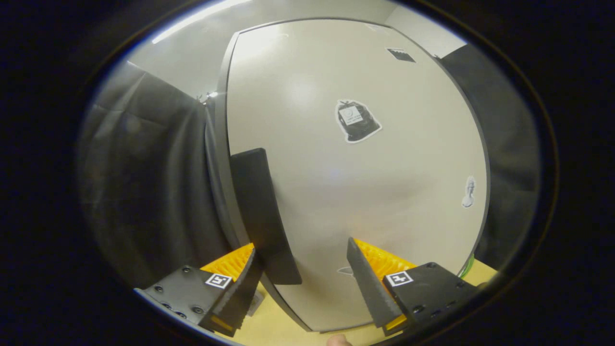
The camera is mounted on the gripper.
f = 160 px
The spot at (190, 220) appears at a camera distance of 51.7 cm.
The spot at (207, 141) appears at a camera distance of 67.1 cm.
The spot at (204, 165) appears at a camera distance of 67.0 cm.
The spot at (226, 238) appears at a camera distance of 69.2 cm.
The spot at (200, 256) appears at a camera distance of 48.5 cm.
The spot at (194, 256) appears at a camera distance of 45.7 cm.
